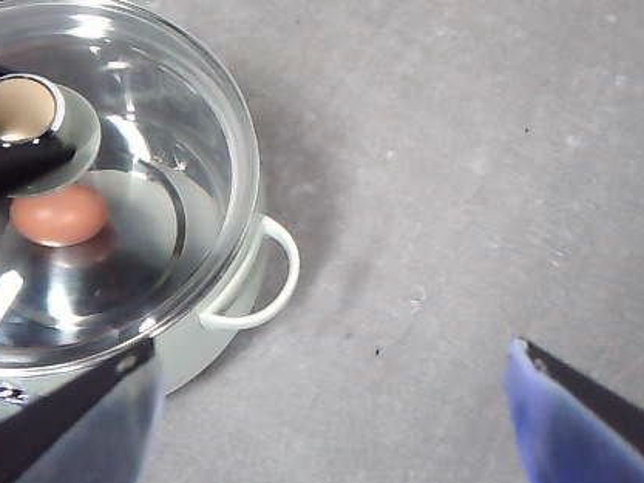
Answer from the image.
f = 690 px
### Compute the depth of the spot at pixel (196, 11) in camera coordinates. A rough figure will do.
61 centimetres

### How far back from the lens is the spot at pixel (618, 368)? A rough figure will do.
51 centimetres

### Now determine: the spot at pixel (352, 141) or the spot at pixel (564, 423), which is farther from the camera?
the spot at pixel (352, 141)

### depth from camera for the spot at pixel (442, 287)
A rough figure will do.
53 centimetres

### I need to know if the spot at pixel (254, 415) is closer than 75 centimetres to the camera. Reply YES or NO.
YES

### Please compute the straight-line distance between the spot at pixel (352, 141) and the spot at pixel (564, 423). A rough figure will do.
48 centimetres

### How far is the spot at pixel (232, 280) located from the spot at pixel (254, 415)? A rough figure will do.
13 centimetres

